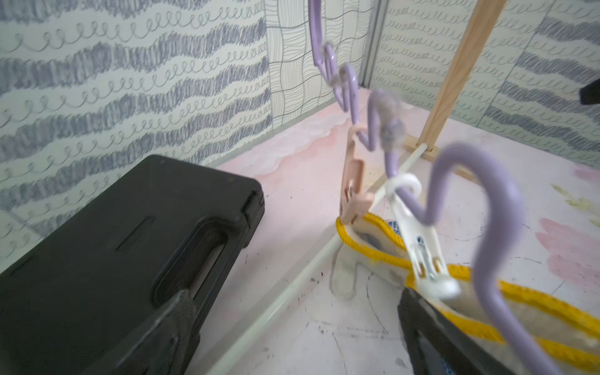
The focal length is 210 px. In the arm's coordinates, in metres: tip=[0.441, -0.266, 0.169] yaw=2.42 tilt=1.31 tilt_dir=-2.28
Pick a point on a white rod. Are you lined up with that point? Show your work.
White rod: pixel (244, 344)
Going straight down, the gripper lands at: (299, 369)
Error right in the image: about -0.054 m
Error up in the image: about 0.019 m
Image right, in the arm's axes = (cos(yaw), sin(yaw)) = (cos(2.42), sin(2.42)) = (-0.751, 0.661)
Image up, in the arm's axes = (-sin(yaw), cos(yaw)) = (-0.661, -0.751)
Move = error right * image right + error up * image up = -0.054 * (-0.751, 0.661) + 0.019 * (-0.661, -0.751) = (0.028, -0.050) m
Goal = tip + move = (0.441, -0.266) + (0.028, -0.050) = (0.469, -0.316) m
Length of the move = sqrt(0.028^2 + (-0.050)^2) = 0.057 m
Lined up (within 0.02 m)? 0.057 >= 0.02, so no
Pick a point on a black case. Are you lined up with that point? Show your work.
Black case: pixel (88, 292)
Going straight down, the gripper lands at: (299, 369)
Error right in the image: about -0.180 m
Error up in the image: about 0.038 m
Image right, in the arm's axes = (cos(yaw), sin(yaw)) = (cos(2.42), sin(2.42)) = (-0.751, 0.661)
Image up, in the arm's axes = (-sin(yaw), cos(yaw)) = (-0.661, -0.751)
Move = error right * image right + error up * image up = -0.180 * (-0.751, 0.661) + 0.038 * (-0.661, -0.751) = (0.110, -0.148) m
Goal = tip + move = (0.441, -0.266) + (0.110, -0.148) = (0.551, -0.414) m
Length of the move = sqrt(0.110^2 + (-0.148)^2) = 0.184 m
Lined up (within 0.02 m)? 0.184 >= 0.02, so no
